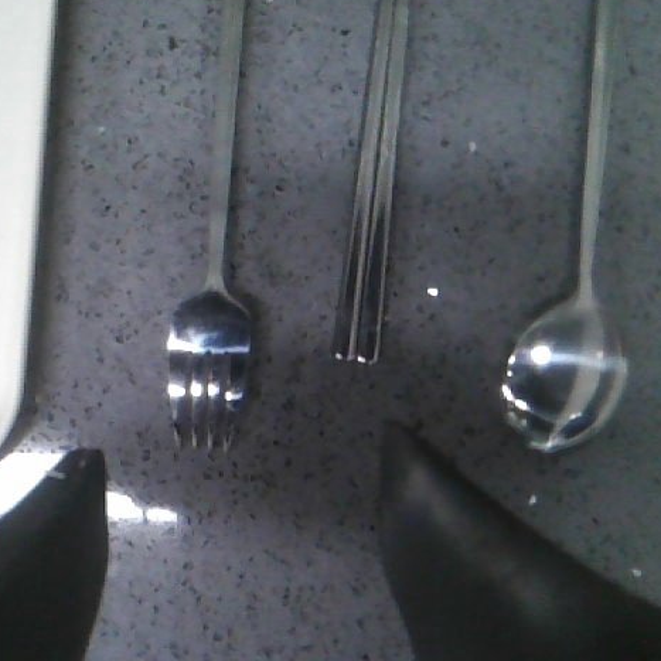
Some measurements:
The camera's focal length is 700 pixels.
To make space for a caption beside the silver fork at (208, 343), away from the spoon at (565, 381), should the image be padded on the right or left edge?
left
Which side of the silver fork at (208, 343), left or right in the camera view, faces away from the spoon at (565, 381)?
left
